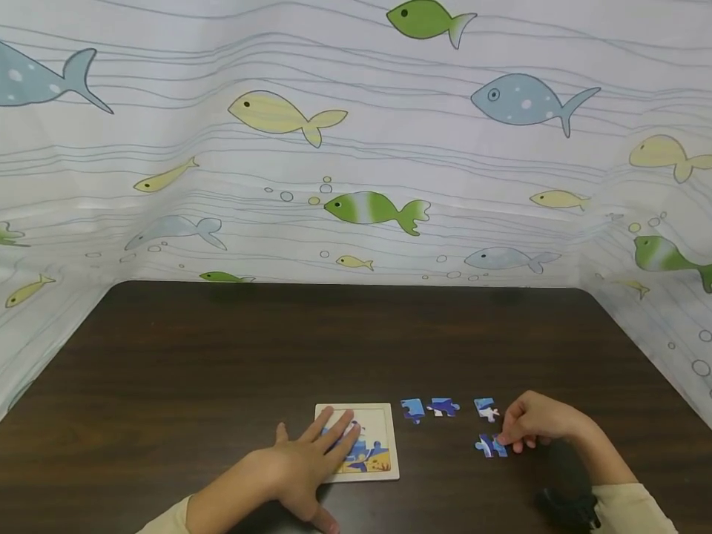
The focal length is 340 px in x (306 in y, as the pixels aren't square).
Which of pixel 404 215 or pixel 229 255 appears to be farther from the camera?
pixel 229 255

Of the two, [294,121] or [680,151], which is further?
[680,151]

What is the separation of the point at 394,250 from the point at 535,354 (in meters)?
0.327

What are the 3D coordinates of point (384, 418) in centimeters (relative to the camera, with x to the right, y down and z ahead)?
(4.1, 24.1, 49.2)

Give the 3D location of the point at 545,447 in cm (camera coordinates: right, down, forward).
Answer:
(25.5, 26.9, 45.2)

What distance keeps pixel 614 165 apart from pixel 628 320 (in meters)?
0.360

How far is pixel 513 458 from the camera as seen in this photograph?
1.481 feet

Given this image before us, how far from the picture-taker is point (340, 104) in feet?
1.429

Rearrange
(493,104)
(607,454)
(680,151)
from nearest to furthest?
(607,454)
(493,104)
(680,151)

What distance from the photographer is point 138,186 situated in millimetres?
461

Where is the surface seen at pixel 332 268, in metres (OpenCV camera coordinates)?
(-0.044, 0.003, 0.657)

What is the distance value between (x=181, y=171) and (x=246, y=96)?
146 millimetres

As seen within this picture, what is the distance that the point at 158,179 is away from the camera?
1.533ft

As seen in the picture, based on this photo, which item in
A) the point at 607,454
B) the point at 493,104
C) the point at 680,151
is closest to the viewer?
the point at 607,454

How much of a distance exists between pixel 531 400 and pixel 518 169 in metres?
0.362

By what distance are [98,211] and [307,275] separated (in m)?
0.338

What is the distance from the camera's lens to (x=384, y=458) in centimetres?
44.4

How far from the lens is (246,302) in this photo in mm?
673

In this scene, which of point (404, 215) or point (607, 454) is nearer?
point (607, 454)

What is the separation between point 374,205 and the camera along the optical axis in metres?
0.567

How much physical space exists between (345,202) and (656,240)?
20.51 inches

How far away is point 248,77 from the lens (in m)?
0.403

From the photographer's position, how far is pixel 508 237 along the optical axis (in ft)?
1.913
